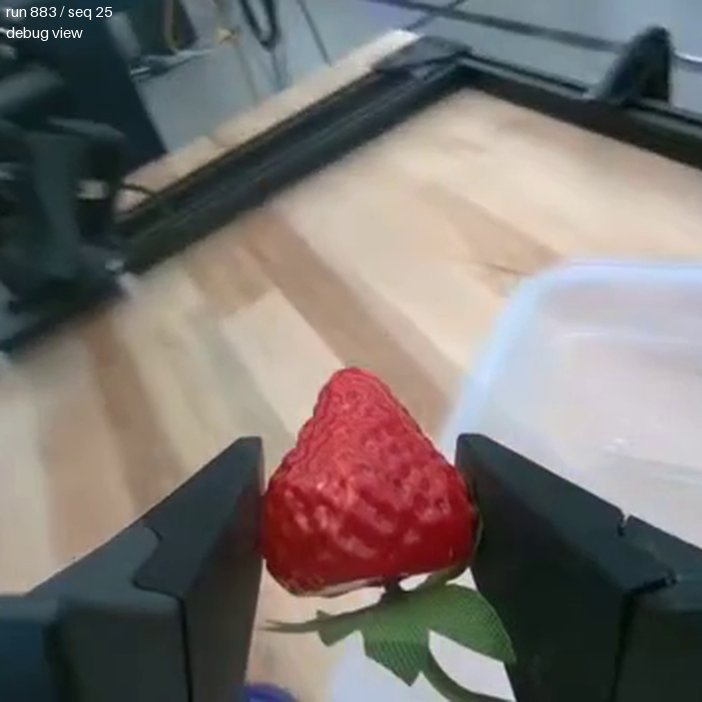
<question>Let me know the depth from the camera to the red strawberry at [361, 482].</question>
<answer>9.2 centimetres.</answer>
